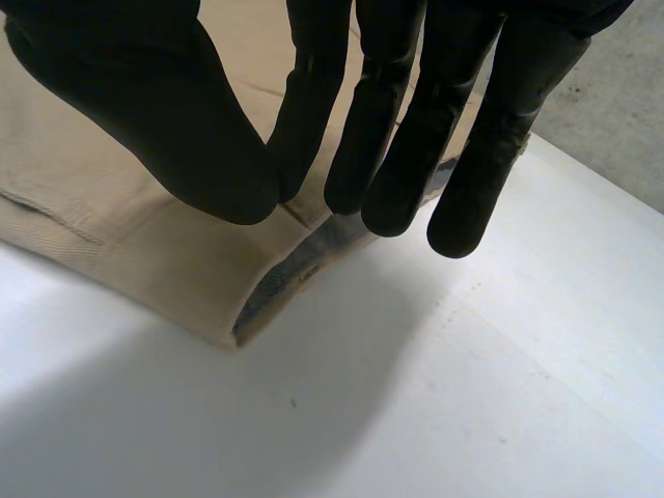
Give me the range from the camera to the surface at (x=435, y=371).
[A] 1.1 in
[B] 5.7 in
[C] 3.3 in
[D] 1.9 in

B

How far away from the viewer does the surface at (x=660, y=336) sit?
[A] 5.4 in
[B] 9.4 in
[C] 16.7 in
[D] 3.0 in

B

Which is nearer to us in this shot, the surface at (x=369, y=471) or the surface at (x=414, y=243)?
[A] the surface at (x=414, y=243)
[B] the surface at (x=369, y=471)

B

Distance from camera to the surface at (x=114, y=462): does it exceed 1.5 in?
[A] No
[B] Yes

B

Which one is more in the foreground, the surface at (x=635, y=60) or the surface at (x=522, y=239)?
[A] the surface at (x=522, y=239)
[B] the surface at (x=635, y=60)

A

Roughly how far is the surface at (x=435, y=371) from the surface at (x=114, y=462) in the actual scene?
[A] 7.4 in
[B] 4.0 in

B

